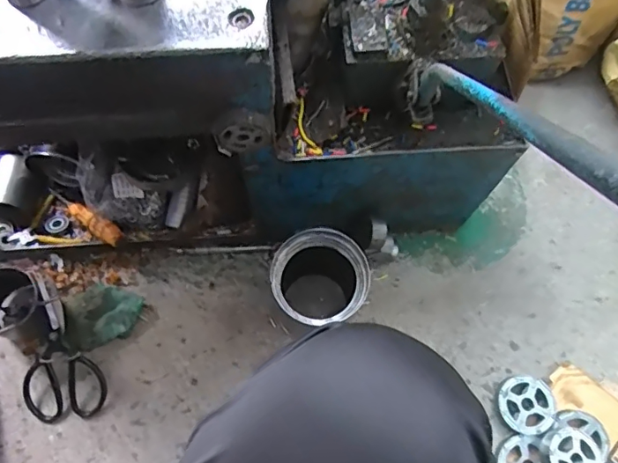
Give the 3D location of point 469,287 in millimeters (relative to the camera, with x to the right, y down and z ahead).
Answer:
(248, 87, 786)

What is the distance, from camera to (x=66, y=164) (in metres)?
0.738

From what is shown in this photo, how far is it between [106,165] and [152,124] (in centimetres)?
29.7

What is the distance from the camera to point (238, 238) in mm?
783

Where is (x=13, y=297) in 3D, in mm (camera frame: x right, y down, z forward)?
(-439, 99, 755)

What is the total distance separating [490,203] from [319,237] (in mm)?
350

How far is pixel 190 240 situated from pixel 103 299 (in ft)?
0.493

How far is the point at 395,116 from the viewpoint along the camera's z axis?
604mm

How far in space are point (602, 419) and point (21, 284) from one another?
34.10 inches

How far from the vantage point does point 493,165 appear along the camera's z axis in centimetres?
61.5

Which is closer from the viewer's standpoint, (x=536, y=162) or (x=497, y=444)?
(x=497, y=444)

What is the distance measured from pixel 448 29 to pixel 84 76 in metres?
0.348

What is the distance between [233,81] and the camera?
1.399 ft

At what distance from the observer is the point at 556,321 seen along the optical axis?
77.9 cm

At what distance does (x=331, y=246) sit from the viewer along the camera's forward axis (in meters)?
0.641

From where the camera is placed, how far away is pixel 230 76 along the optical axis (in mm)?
419

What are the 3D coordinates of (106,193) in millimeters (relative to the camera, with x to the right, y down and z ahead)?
(-291, -55, 728)

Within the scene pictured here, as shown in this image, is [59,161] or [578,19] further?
[578,19]

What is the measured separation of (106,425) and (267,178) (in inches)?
16.58

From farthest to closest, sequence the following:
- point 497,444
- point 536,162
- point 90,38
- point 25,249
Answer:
1. point 536,162
2. point 25,249
3. point 497,444
4. point 90,38

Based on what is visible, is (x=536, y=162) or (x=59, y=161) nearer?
(x=59, y=161)

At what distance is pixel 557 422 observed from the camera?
0.695 meters

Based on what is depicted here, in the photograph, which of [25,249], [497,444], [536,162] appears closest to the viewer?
[497,444]
